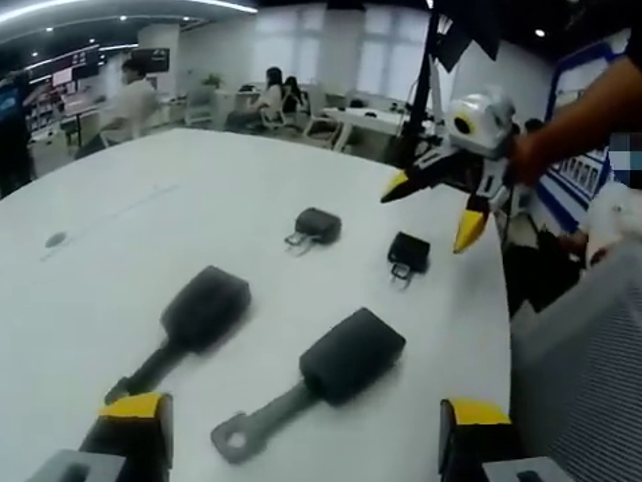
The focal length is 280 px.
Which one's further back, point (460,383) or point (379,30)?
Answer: point (379,30)
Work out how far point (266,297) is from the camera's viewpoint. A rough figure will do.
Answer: 267 mm
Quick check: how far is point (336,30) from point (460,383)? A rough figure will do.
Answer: 5273 mm
